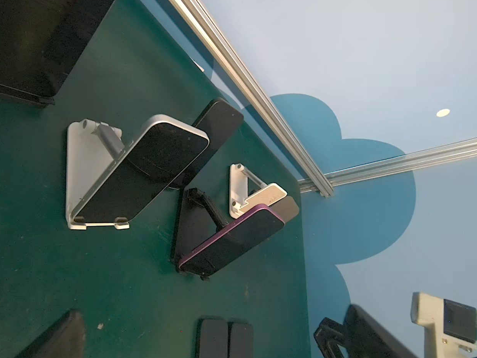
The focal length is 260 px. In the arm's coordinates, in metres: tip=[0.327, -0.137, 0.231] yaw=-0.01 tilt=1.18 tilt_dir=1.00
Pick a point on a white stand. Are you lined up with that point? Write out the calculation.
White stand: pixel (92, 152)
Where the gripper would land if lowered vertically: (5, 308)
Offset right in the image: about 0.039 m
Offset up in the image: about 0.146 m
Image right, in the arm's axes = (cos(yaw), sin(yaw)) = (cos(-0.01), sin(-0.01)) = (1.000, -0.010)
Image up, in the arm's axes = (-sin(yaw), cos(yaw)) = (0.010, 1.000)
Move = offset right * image right + offset up * image up = 0.039 * (1.000, -0.010) + 0.146 * (0.010, 1.000) = (0.040, 0.146) m
Goal = tip + move = (0.327, -0.137) + (0.040, 0.146) = (0.367, 0.009) m
Length of the move = sqrt(0.040^2 + 0.146^2) = 0.151 m
Lined up (within 0.02 m)? 0.151 >= 0.02, so no
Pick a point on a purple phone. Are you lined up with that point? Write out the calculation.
Purple phone: pixel (248, 230)
Where the gripper would land if lowered vertically: (5, 308)
Offset right in the image: about 0.204 m
Offset up in the image: about 0.077 m
Image right, in the arm's axes = (cos(yaw), sin(yaw)) = (cos(-0.01), sin(-0.01)) = (1.000, -0.010)
Image up, in the arm's axes = (-sin(yaw), cos(yaw)) = (0.010, 1.000)
Move = offset right * image right + offset up * image up = 0.204 * (1.000, -0.010) + 0.077 * (0.010, 1.000) = (0.205, 0.075) m
Goal = tip + move = (0.327, -0.137) + (0.205, 0.075) = (0.532, -0.062) m
Length of the move = sqrt(0.205^2 + 0.075^2) = 0.218 m
Lined up (within 0.02 m)? 0.218 >= 0.02, so no
